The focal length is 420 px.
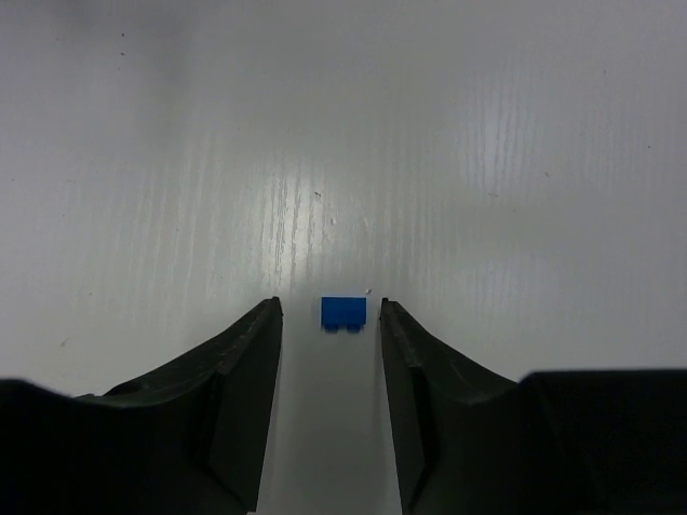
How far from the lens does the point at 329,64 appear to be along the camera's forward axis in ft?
0.53

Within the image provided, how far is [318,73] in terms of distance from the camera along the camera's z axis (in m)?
0.16

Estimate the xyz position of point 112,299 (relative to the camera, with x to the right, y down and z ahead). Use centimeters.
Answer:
(-8.0, 1.5, 14.7)

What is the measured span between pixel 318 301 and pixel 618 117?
5.57 inches

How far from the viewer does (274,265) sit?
15.2 cm

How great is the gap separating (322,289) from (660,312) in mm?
131

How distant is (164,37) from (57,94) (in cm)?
4.4

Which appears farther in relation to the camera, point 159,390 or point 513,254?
point 513,254

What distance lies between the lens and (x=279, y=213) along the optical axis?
15.4cm

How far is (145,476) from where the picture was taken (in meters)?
0.06

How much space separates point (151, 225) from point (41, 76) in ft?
0.22

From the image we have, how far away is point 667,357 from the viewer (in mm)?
159

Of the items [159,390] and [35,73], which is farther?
[35,73]

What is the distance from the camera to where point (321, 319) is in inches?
5.86

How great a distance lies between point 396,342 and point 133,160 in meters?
0.12

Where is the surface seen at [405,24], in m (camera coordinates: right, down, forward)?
(0.025, -0.092, 0.166)

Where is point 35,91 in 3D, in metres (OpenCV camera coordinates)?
(-0.111, -0.060, 0.152)

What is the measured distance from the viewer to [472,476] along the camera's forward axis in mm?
53

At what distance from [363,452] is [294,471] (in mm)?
25

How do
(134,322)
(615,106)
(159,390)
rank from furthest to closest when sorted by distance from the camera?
1. (615,106)
2. (134,322)
3. (159,390)

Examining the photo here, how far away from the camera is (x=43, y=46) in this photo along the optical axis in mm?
154

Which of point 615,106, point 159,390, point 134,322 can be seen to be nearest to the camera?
point 159,390
